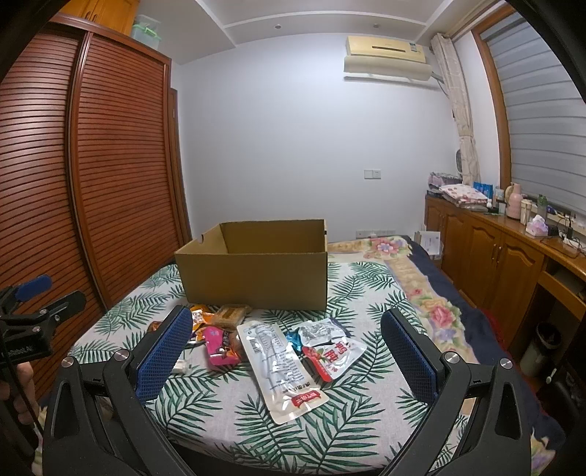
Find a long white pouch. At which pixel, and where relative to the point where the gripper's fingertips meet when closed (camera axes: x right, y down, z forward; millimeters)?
(278, 366), offset (-11, 127, 137)

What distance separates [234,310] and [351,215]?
198.5cm

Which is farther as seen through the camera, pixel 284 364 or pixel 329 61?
pixel 329 61

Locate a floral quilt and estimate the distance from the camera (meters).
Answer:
(432, 293), 0.819 meters

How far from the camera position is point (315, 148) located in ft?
6.601

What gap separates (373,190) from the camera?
2075mm

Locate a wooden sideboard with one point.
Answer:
(513, 249)

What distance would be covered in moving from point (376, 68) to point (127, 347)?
8.215 feet

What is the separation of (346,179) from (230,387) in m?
2.100

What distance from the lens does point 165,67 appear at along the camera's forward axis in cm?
96.3

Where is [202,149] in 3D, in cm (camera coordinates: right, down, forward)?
(-88.8, -99.8, 213.1)

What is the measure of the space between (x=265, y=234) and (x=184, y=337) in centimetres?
53.4

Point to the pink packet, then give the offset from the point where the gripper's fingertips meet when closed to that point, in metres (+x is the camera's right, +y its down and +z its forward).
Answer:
(218, 346), offset (-0.102, 0.117, 0.170)

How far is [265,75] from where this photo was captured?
5.905 feet

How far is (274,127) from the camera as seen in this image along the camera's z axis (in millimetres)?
1984

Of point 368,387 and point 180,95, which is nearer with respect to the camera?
point 368,387

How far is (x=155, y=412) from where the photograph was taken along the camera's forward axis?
0.197 metres

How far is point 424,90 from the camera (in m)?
1.610

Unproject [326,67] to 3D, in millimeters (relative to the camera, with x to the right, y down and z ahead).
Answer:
(392, -1727, 1701)

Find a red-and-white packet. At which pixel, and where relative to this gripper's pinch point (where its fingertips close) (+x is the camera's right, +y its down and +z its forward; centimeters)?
(335, 353), offset (7.0, 12.4, 16.5)

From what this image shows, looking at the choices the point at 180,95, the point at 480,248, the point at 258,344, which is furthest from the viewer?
the point at 180,95

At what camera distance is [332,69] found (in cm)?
170.1
